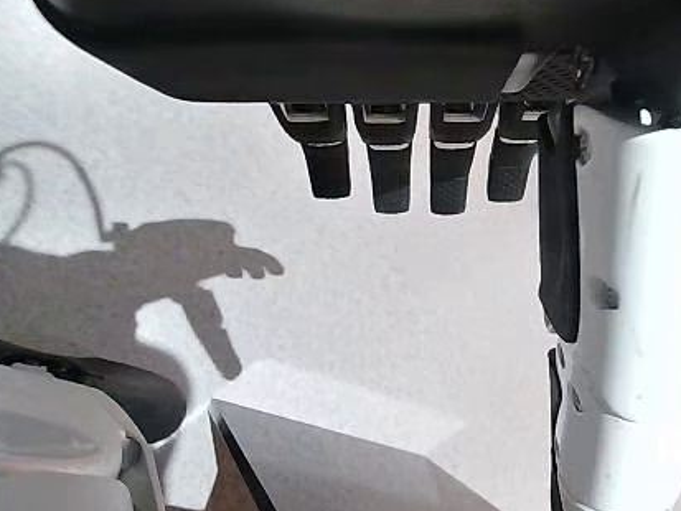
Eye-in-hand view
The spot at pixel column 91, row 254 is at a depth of 0.54 m.
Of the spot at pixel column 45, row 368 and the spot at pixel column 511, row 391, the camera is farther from the spot at pixel column 511, row 391.
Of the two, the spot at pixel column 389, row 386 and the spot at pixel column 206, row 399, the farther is the spot at pixel column 389, row 386.
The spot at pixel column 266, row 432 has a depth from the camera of 0.49 m.
